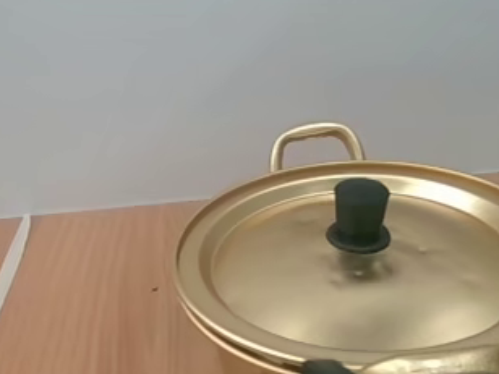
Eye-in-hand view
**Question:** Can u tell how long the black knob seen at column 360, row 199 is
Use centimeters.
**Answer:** I'd guess 3.2 centimeters.

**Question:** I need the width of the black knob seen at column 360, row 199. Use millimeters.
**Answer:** I'd say 20 millimeters.

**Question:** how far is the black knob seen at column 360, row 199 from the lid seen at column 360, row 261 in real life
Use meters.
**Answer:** ~0.026 meters

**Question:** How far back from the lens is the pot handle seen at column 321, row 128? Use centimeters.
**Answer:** About 35.9 centimeters.

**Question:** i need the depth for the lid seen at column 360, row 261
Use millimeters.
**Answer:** Somewhere near 266 millimeters.

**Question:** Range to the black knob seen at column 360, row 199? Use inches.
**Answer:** Estimated at 10.4 inches.

